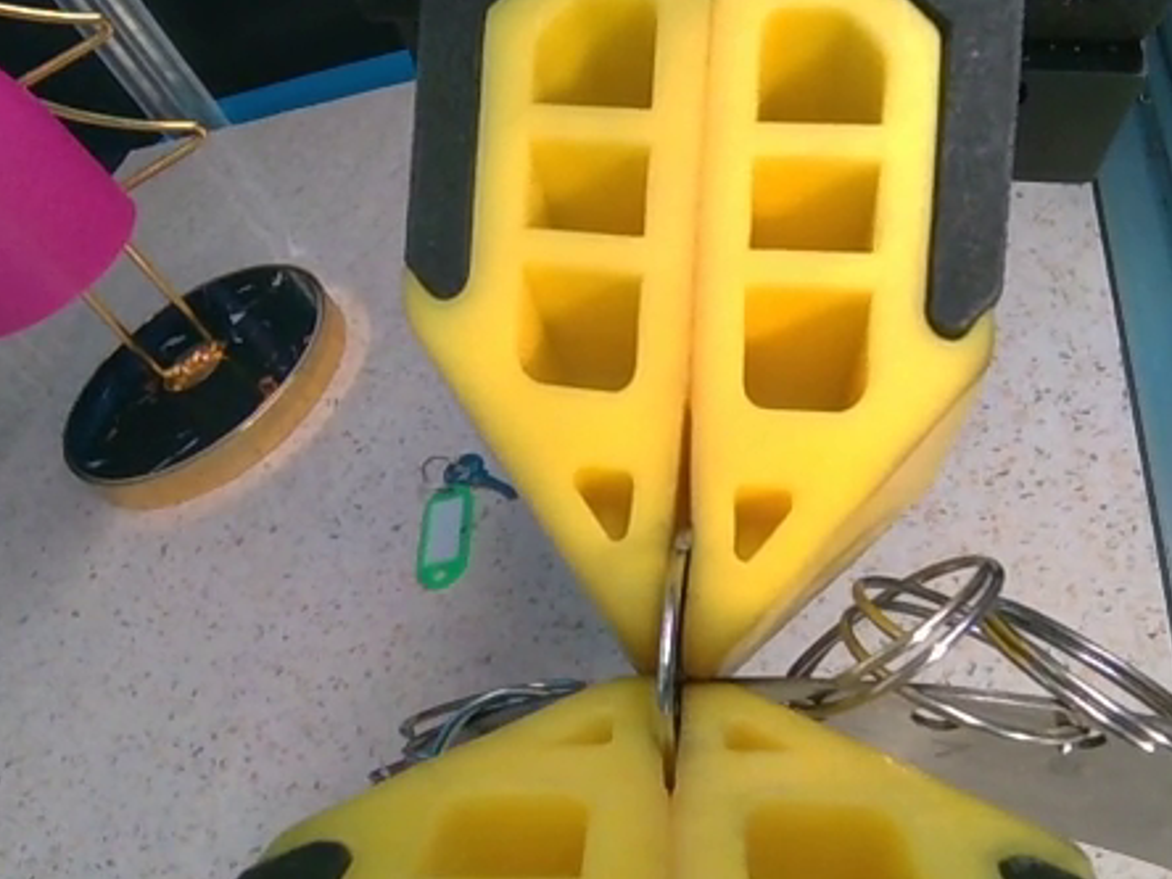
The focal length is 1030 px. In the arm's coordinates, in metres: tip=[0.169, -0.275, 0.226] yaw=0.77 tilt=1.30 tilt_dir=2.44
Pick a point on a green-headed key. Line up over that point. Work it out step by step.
Green-headed key: pixel (444, 531)
Where the gripper would land: (673, 743)
Offset right in the picture ≈ -0.174 m
Offset up in the picture ≈ 0.213 m
Picture right, in the arm's axes = (cos(yaw), sin(yaw)) = (cos(0.77), sin(0.77)) = (0.718, 0.696)
Picture up, in the arm's axes = (-sin(yaw), cos(yaw)) = (-0.696, 0.718)
Move = offset right × picture right + offset up × picture up = -0.174 × (0.718, 0.696) + 0.213 × (-0.696, 0.718) = (-0.273, 0.032) m
Target = tip + move = (0.169, -0.275) + (-0.273, 0.032) = (-0.104, -0.243) m
Distance to move = √((-0.273)² + 0.032²) = 0.275 m
Lined up before the move (within 0.02 m)? 0.275 ≥ 0.02, so no
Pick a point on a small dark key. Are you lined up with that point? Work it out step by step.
Small dark key: pixel (479, 479)
Where the gripper would land: (673, 743)
Offset right in the picture ≈ -0.161 m
Offset up in the picture ≈ 0.237 m
Picture right, in the arm's axes = (cos(yaw), sin(yaw)) = (cos(0.77), sin(0.77)) = (0.718, 0.696)
Picture up, in the arm's axes = (-sin(yaw), cos(yaw)) = (-0.696, 0.718)
Move = offset right × picture right + offset up × picture up = -0.161 × (0.718, 0.696) + 0.237 × (-0.696, 0.718) = (-0.281, 0.058) m
Target = tip + move = (0.169, -0.275) + (-0.281, 0.058) = (-0.112, -0.217) m
Distance to move = √((-0.281)² + 0.058²) = 0.287 m
Lined up (within 0.02 m)? 0.287 ≥ 0.02, so no
